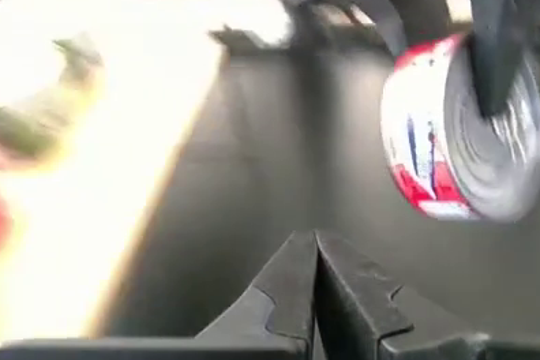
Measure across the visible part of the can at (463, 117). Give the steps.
Physical size ~ 8.1 cm
Edge pixels: (463, 34), (463, 218)
Size in the image = 218 - 34 = 184 px
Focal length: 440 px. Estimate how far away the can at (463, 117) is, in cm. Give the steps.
Distance from the camera = focal length * physical size / size in the image = 440 * 8.1 / 184 = 19.4 cm
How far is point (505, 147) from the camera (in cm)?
20.8
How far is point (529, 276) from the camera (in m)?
0.35
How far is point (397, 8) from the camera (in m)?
0.22
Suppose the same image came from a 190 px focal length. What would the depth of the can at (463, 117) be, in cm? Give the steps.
Distance from the camera = focal length * physical size / size in the image = 190 * 8.1 / 184 = 8.4 cm
